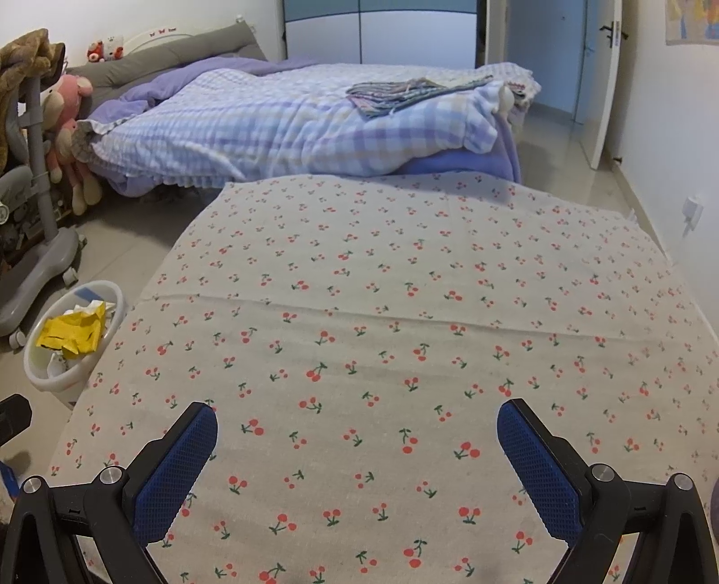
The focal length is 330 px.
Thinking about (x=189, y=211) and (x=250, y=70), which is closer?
(x=189, y=211)

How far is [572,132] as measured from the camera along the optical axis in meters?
2.31

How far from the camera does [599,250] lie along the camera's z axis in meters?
0.39

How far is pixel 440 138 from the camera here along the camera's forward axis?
43.9 centimetres

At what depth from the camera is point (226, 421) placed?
0.23 m

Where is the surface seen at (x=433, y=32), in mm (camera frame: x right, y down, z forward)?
(491, -1853, 1694)

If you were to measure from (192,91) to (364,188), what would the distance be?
120.8 cm

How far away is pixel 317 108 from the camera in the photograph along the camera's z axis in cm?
58.0

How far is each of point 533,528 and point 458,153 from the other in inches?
19.52

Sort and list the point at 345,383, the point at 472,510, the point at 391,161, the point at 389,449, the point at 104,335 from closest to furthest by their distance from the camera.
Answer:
the point at 472,510, the point at 389,449, the point at 345,383, the point at 104,335, the point at 391,161

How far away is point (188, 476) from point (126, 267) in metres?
1.14

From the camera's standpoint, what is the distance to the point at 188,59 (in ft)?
4.66

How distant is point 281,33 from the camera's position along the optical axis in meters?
2.12

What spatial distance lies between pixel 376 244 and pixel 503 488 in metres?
0.29

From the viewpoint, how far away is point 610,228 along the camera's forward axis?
0.43m

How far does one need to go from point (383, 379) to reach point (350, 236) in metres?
0.20

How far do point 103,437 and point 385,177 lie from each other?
1.695ft

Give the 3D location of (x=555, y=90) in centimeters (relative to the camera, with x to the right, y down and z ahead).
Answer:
(219.8, -242.8, 276.2)

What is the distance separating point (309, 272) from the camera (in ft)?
1.16

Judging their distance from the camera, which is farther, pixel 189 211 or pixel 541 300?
pixel 189 211

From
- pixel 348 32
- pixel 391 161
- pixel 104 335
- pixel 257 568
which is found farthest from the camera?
pixel 348 32

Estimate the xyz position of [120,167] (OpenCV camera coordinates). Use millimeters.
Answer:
(-904, -515, 947)

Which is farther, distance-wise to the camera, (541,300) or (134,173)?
(134,173)
